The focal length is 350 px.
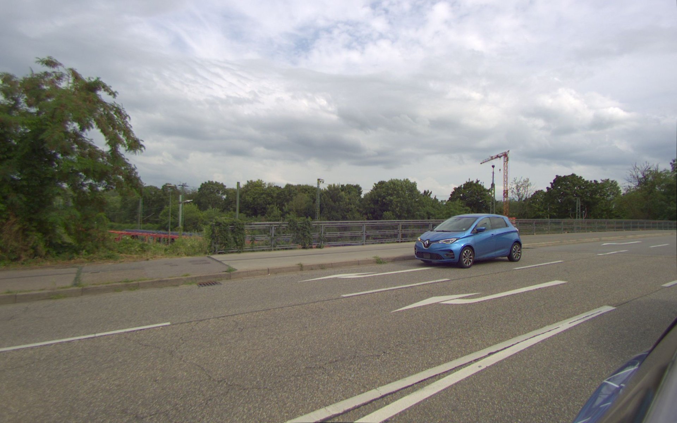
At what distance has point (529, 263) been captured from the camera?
1055cm

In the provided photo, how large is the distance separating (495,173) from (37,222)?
39.6 metres

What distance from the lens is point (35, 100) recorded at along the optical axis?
352 inches

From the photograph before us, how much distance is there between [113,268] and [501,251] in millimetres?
11094

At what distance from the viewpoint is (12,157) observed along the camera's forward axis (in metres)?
9.34

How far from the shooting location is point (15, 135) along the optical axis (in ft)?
31.3

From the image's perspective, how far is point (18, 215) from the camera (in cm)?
964

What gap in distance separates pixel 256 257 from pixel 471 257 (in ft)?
21.2

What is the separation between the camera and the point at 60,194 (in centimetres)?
1111

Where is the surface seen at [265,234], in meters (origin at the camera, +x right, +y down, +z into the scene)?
(-2.53, 0.95, 12.96)

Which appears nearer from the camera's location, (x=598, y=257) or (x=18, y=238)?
(x=18, y=238)

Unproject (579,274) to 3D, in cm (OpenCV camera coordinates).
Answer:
(601, 157, 857)

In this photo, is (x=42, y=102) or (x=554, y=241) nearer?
(x=42, y=102)

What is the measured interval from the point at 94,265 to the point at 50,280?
82.4 inches

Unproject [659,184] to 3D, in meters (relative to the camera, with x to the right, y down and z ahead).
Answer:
(50.90, -3.47, 54.79)

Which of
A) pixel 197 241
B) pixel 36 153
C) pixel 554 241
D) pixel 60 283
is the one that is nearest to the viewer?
pixel 60 283

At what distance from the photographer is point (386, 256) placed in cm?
1156

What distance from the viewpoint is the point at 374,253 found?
12079mm

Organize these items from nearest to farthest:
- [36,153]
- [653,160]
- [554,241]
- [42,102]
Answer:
1. [42,102]
2. [36,153]
3. [554,241]
4. [653,160]

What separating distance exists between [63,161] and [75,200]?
213 centimetres

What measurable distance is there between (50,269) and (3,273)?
34.0 inches

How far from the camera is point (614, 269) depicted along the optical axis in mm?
9237

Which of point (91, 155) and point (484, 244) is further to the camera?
point (91, 155)
